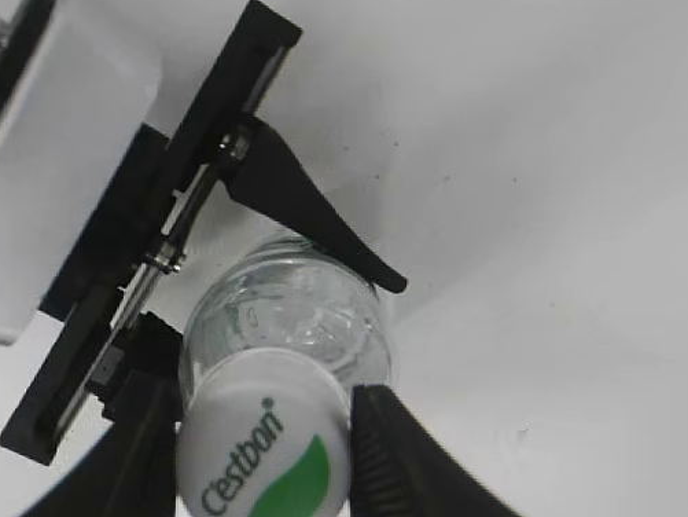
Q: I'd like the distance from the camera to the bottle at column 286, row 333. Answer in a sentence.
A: It's 16.2 cm away.
